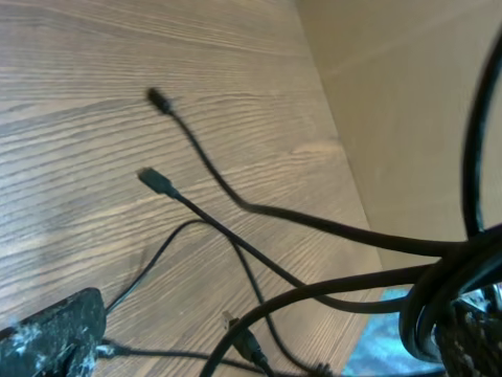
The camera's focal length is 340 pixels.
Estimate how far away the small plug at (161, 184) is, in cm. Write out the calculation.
True size ≈ 5.5 cm
Endpoints: (140, 169), (176, 196)
Apparent size = √((176 - 140)² + (196 - 169)²) = 45 px
Depth = focal length × true size / apparent size = 340 × 5.5 / 45 = 41.6 cm
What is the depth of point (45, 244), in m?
0.304
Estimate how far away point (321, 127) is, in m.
0.813
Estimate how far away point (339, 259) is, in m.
0.729
